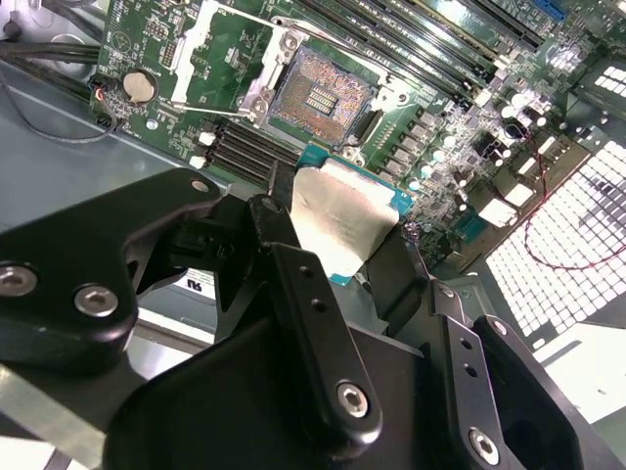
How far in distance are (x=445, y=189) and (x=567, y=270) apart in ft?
0.345

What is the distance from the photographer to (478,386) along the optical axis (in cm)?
8.2

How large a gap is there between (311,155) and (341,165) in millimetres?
12

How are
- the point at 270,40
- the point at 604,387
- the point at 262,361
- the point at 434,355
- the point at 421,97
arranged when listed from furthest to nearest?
the point at 604,387 > the point at 421,97 > the point at 270,40 > the point at 434,355 > the point at 262,361

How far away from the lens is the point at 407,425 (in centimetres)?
7.4

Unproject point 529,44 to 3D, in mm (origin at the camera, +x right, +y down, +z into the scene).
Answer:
(136, -118, 239)

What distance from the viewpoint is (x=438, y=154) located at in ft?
0.918

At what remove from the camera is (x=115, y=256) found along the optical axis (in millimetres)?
71

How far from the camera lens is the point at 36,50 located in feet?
0.841

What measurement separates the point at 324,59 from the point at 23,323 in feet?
0.774

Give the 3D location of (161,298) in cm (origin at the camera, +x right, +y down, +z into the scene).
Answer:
(-7.3, 3.2, 18.9)

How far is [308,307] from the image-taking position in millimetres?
77

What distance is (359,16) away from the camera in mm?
233

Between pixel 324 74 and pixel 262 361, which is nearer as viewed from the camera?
pixel 262 361

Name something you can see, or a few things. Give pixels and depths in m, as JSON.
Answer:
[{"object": "small flat silver-grey square cpu", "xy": [342, 220], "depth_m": 0.145}]

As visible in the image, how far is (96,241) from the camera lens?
7.2 centimetres

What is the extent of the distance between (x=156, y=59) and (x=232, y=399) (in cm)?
25.4

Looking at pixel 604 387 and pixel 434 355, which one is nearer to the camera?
pixel 434 355
